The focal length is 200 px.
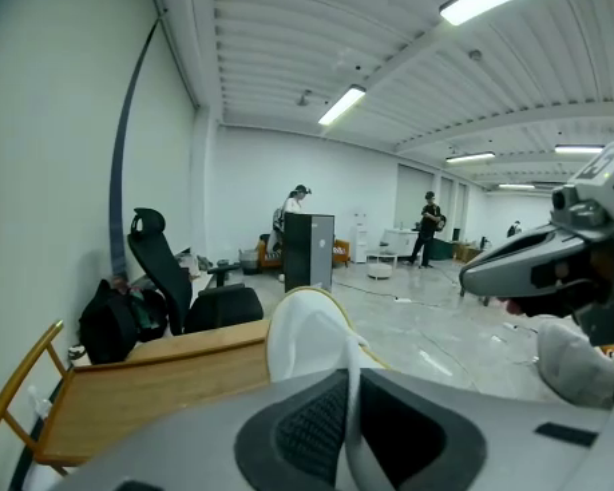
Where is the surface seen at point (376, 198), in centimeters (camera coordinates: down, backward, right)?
(-118.3, -469.1, 166.4)

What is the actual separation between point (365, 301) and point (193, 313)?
1909 mm

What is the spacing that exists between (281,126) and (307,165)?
0.927 metres

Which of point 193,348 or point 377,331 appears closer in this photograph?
point 193,348

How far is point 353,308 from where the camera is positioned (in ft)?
7.331

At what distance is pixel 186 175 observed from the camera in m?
2.657

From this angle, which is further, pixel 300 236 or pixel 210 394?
pixel 300 236

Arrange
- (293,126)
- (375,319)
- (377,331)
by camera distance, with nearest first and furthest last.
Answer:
(377,331) < (375,319) < (293,126)

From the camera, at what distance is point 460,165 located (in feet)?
14.421

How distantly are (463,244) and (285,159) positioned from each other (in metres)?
5.373

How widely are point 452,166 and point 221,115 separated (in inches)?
229.08

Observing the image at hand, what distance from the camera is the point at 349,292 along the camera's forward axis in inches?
108.73

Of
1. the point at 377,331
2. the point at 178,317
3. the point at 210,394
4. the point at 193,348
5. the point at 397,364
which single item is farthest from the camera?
the point at 377,331

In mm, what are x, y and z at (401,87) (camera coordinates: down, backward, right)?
(-2244, -2229, 1180)

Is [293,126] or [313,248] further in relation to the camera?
[293,126]

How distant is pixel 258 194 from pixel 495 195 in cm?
706.0

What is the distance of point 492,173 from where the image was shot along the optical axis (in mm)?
4380

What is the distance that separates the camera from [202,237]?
2.955 metres

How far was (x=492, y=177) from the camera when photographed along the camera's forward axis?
4461 mm

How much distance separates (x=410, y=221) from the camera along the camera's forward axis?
5.105m

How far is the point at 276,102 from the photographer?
10.346ft

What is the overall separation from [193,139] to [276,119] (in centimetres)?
173.8

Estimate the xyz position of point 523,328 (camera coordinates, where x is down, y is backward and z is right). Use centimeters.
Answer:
(89.3, -130.4, 236.6)
